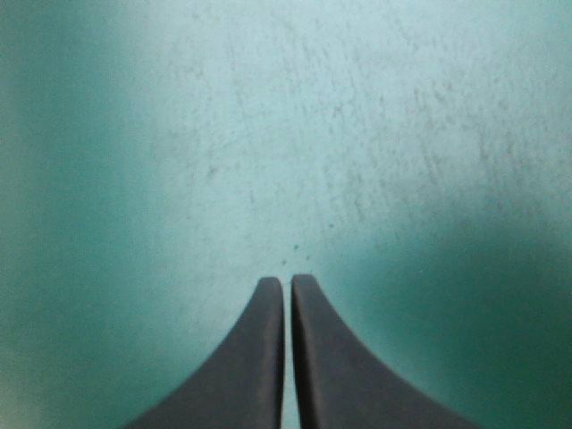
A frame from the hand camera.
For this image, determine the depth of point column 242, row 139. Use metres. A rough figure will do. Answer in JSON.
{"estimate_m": 0.31}
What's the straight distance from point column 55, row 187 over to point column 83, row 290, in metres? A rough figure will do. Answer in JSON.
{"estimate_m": 0.07}
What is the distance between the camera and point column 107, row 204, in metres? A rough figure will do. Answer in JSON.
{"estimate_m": 0.28}
